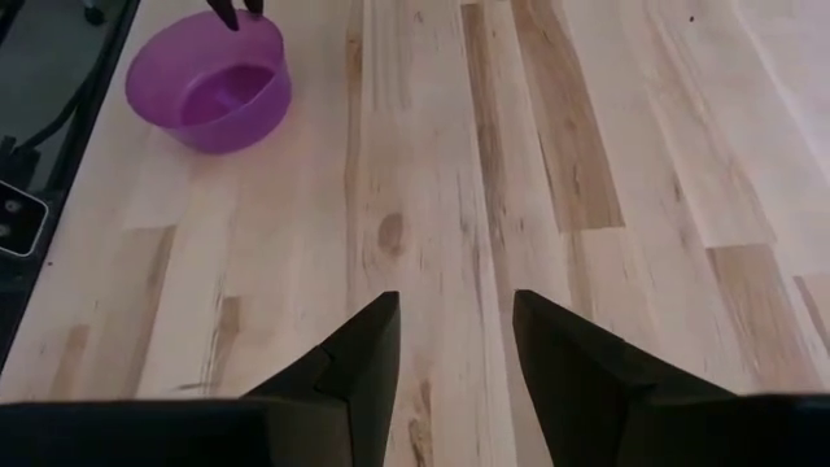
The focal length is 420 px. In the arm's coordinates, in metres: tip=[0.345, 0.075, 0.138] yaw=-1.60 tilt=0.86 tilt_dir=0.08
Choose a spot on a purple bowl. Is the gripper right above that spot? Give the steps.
Purple bowl: at (209, 82)
Spot straight below the gripper: (475, 391)
Gap right in the picture ≈ -0.213 m
Gap up in the picture ≈ 0.252 m
Picture right, in the arm's axes = (cos(yaw), sin(yaw)) = (cos(-1.60), sin(-1.60)) = (-0.029, -1.000)
Picture up, in the arm's axes = (-sin(yaw), cos(yaw)) = (1.000, -0.029)
Move = gap right × picture right + gap up × picture up = -0.213 × (-0.029, -1.000) + 0.252 × (1.000, -0.029) = (0.258, 0.206) m
New position = tip + move = (0.345, 0.075) + (0.258, 0.206) = (0.603, 0.281) m
Distance to move = √(0.258² + 0.206²) = 0.330 m
Lined up (within 0.02 m)? 0.330 ≥ 0.02, so no
